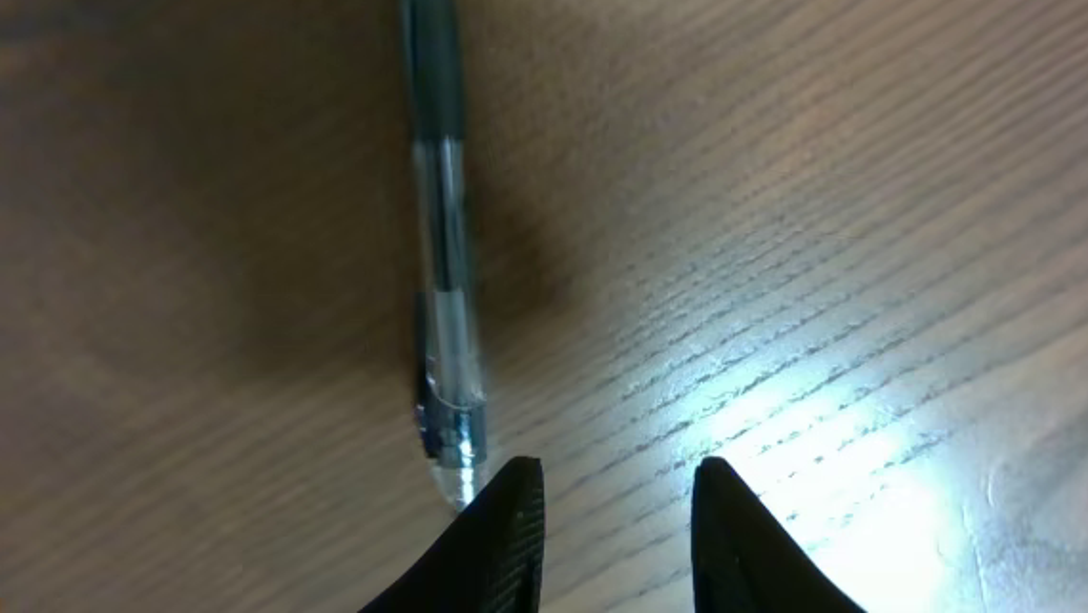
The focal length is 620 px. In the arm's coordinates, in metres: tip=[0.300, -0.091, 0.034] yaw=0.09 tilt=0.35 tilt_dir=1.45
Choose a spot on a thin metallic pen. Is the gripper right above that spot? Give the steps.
Thin metallic pen: at (449, 403)
Where the gripper would land: (594, 398)
Gap right in the image ≈ -0.032 m
Gap up in the image ≈ -0.001 m
Image right, in the arm's axes = (cos(yaw), sin(yaw)) = (cos(0.09), sin(0.09)) = (0.996, 0.090)
Image up, in the arm's axes = (-sin(yaw), cos(yaw)) = (-0.090, 0.996)
Move = gap right · image right + gap up · image up = -0.032 · (0.996, 0.090) + (-0.001) · (-0.090, 0.996) = (-0.032, -0.004) m
Target = tip + move = (0.300, -0.091) + (-0.032, -0.004) = (0.268, -0.095) m
Length of the move = √((-0.032)² + (-0.004)²) = 0.032 m
Lined up (within 0.02 m)? 0.032 ≥ 0.02, so no
